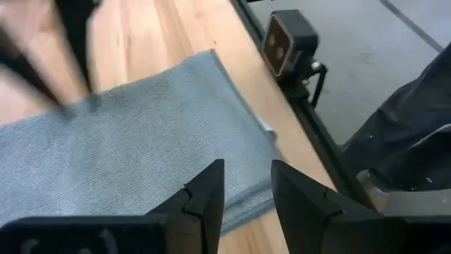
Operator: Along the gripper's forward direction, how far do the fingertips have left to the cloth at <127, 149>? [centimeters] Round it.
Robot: 7 cm
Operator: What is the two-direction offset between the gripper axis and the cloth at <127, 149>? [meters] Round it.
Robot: 0.09 m left, then 0.02 m down
